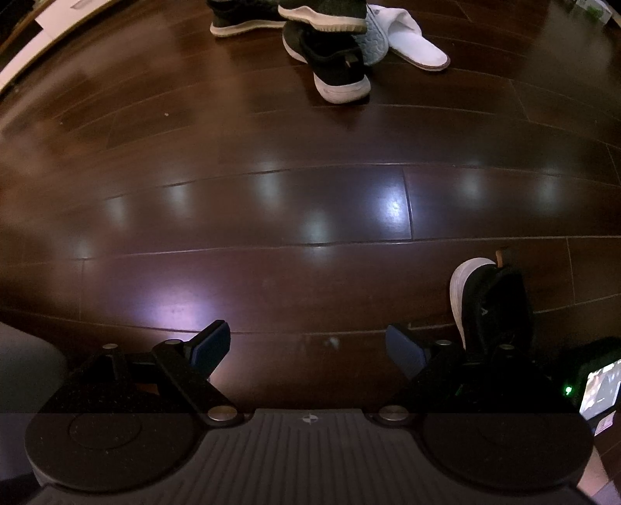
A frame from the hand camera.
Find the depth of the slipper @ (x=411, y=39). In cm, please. about 42.7 centimeters
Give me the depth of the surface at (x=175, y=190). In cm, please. about 42.3 centimeters
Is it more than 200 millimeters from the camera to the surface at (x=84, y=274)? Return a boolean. true
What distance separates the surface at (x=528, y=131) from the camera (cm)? about 38.4 centimeters
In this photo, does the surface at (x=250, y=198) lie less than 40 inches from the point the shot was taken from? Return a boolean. true
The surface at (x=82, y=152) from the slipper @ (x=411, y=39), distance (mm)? about 762 millimeters
